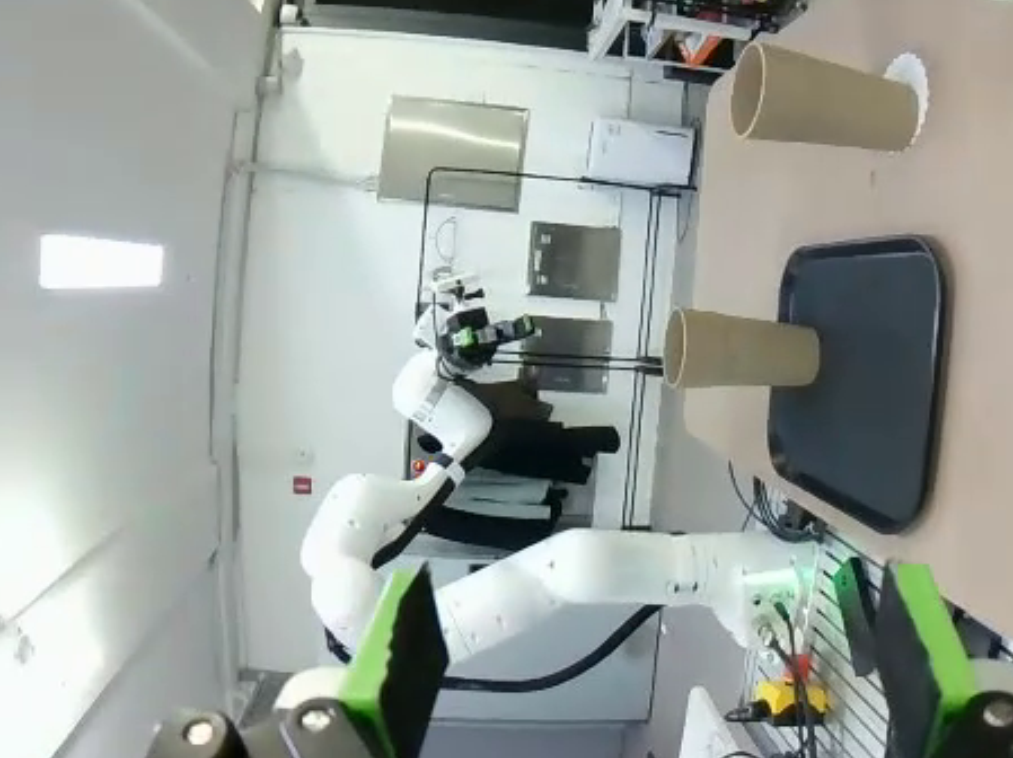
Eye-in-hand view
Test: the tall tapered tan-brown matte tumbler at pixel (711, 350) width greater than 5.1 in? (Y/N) N
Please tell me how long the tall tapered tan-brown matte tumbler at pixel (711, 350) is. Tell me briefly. Somewhere around 6.5 in.
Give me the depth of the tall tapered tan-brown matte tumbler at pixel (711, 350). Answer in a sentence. The depth is 32.3 in.
